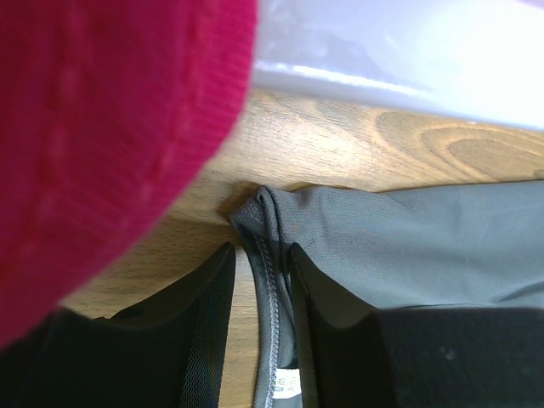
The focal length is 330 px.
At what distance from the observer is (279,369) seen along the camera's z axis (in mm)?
177

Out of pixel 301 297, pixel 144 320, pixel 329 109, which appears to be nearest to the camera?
pixel 144 320

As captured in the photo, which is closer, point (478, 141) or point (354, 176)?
point (354, 176)

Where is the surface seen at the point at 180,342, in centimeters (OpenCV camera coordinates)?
(-1.9, 2.7, 6.7)

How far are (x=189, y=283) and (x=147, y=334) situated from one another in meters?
0.046

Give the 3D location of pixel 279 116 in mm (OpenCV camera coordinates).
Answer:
(2, -40, 146)

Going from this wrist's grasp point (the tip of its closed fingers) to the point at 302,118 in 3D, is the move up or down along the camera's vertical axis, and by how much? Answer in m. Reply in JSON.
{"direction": "up", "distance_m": 0.059}

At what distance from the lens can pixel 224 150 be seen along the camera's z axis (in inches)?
5.53

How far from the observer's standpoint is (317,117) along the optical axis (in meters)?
0.154

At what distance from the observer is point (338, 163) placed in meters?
0.165

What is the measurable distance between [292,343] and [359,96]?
130 millimetres

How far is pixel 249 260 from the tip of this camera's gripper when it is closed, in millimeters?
11

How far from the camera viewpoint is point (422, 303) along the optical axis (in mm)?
208

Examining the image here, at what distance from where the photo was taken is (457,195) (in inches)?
8.01

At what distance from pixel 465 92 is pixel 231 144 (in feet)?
0.461

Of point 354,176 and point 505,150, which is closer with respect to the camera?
point 354,176

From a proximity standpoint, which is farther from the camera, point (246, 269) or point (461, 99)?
point (461, 99)

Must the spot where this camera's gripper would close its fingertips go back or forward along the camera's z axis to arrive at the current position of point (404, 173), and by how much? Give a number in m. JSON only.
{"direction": "forward", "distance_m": 0.036}

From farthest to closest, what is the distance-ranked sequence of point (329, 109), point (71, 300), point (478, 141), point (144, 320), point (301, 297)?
1. point (478, 141)
2. point (329, 109)
3. point (71, 300)
4. point (301, 297)
5. point (144, 320)

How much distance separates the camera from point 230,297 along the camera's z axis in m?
0.136

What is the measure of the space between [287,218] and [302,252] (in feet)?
0.077

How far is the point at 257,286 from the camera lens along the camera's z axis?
162 mm

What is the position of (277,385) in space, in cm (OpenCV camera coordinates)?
(0.2, 9.6, 18.0)

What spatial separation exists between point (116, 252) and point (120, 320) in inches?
2.91

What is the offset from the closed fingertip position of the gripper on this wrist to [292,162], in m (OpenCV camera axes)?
(0.015, -0.040, 0.006)

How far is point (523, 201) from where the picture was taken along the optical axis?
0.229m

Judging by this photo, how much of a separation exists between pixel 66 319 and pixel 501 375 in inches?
1.75
